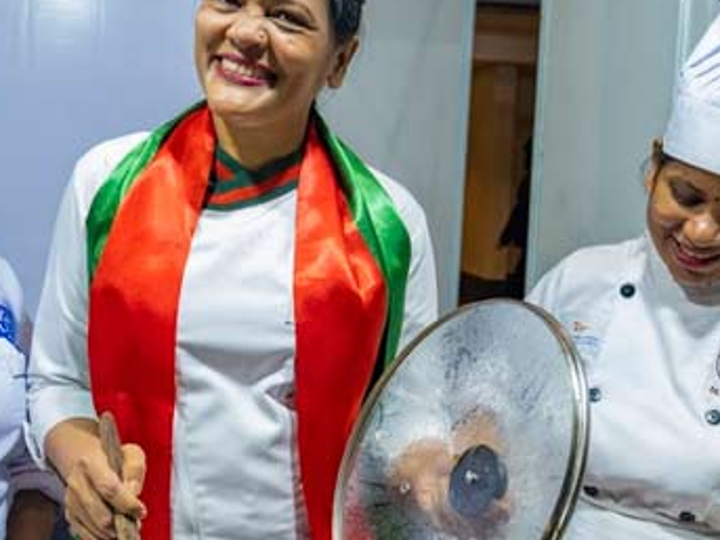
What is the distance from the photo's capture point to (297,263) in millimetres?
1658

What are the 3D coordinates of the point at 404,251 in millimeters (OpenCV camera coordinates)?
(66, -27, 1719)

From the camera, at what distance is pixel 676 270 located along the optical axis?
190 centimetres

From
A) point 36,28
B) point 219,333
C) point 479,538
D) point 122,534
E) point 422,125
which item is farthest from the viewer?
point 422,125

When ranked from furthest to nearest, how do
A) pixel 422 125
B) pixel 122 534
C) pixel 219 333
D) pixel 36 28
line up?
pixel 422 125
pixel 36 28
pixel 219 333
pixel 122 534

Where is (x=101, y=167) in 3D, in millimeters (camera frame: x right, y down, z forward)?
(-380, -150, 1726)

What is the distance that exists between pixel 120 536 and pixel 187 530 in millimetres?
520

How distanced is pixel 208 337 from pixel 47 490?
404mm

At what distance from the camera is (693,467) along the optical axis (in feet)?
5.84

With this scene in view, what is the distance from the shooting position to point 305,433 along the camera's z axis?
5.39ft

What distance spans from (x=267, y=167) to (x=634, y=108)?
6.58 feet

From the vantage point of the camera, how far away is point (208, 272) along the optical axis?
165 centimetres

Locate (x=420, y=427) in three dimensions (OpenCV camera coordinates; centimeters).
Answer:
(6, 14, 104)

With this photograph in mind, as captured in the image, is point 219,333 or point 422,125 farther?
point 422,125

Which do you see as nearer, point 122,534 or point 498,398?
point 498,398

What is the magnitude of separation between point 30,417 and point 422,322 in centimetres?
60

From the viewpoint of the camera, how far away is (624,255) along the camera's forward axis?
81.7 inches

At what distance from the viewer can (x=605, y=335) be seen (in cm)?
197

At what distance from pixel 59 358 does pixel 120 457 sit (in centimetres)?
54

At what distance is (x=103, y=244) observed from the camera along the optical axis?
168 centimetres

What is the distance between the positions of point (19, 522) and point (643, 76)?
7.64ft

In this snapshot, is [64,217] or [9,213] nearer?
[64,217]

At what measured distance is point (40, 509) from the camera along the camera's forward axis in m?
1.80
